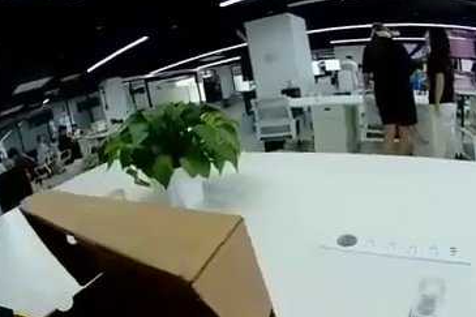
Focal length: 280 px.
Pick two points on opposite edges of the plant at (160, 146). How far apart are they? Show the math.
Real span ~ 36.6 cm
Opposite edges: (106, 160), (238, 127)
Span in pixels = sqrt((238 - 106)**2 + (160 - 127)**2) = 136 px
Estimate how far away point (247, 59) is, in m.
5.416
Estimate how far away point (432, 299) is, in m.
0.187
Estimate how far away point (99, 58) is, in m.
4.881
